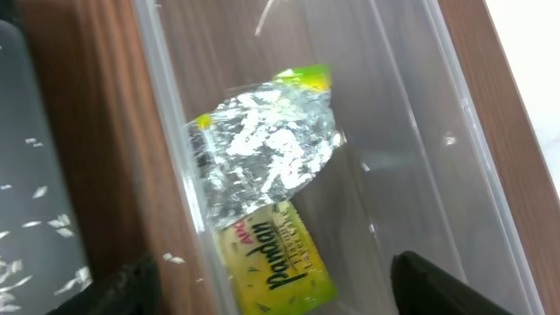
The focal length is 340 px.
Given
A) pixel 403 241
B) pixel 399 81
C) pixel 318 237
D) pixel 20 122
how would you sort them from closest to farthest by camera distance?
pixel 20 122 → pixel 318 237 → pixel 403 241 → pixel 399 81

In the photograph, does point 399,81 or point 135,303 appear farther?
point 399,81

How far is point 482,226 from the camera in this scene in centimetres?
28.0

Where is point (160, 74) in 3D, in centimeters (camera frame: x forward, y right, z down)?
(20.6, -7.4, -5.1)

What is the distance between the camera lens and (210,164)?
192mm

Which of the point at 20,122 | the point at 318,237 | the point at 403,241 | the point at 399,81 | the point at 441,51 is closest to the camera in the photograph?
the point at 20,122

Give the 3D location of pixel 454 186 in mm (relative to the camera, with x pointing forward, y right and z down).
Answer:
(277, 141, 23)

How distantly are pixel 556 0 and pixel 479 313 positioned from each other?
13.16 inches

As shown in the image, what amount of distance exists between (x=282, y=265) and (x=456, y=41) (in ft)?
0.846

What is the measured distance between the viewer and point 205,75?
21.7 cm

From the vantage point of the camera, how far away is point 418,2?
29.5cm

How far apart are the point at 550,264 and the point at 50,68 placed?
1.343 feet

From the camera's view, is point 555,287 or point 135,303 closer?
point 135,303

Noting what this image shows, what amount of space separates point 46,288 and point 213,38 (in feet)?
0.565

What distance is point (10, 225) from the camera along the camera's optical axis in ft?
0.549

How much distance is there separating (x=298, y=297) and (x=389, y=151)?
0.430ft

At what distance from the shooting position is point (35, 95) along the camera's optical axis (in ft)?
0.589

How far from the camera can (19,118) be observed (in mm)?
175

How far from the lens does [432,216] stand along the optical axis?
10.42 inches

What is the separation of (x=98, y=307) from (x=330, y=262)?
179mm

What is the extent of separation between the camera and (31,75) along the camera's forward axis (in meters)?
0.180

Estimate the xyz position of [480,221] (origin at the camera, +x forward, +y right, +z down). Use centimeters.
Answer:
(28.0, 16.4, 5.3)

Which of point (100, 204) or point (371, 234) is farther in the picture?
point (371, 234)
